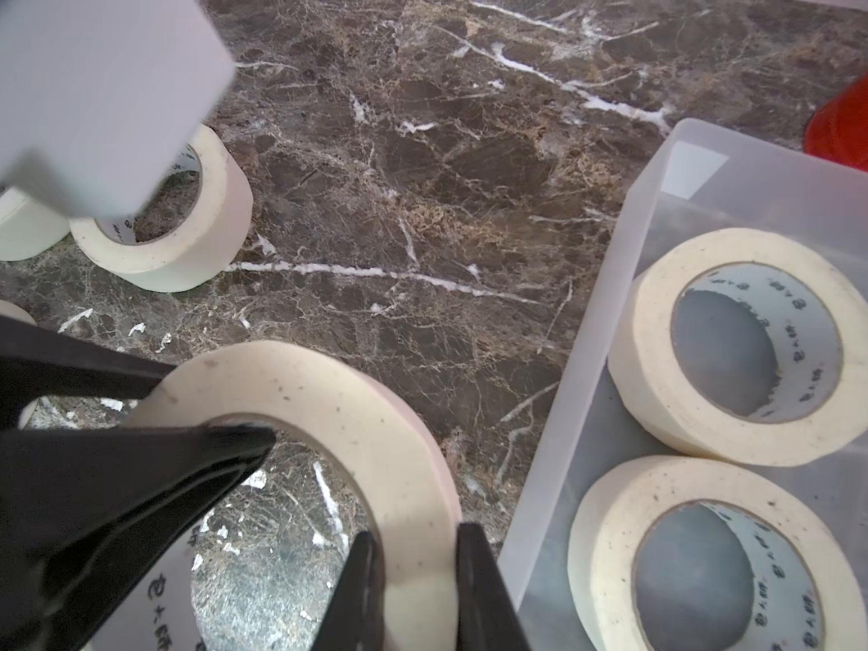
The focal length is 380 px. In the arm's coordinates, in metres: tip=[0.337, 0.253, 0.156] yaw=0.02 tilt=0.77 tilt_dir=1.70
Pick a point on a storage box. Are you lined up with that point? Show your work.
Storage box: at (803, 192)
Spot straight below the gripper: (406, 554)
Gap right in the image ≈ 0.212 m
Gap up in the image ≈ 0.157 m
Image right, in the arm's axes = (cos(yaw), sin(yaw)) = (cos(0.02), sin(0.02)) = (1.000, 0.020)
Image up, in the arm's axes = (-sin(yaw), cos(yaw)) = (-0.020, 1.000)
Move = gap right · image right + gap up · image up = 0.212 · (1.000, 0.020) + 0.157 · (-0.020, 1.000) = (0.209, 0.161) m
New position = tip + move = (0.337, 0.253) + (0.209, 0.161) = (0.546, 0.414) m
Length of the move = √(0.209² + 0.161²) = 0.264 m
Lined up (within 0.02 m)? 0.264 ≥ 0.02, so no
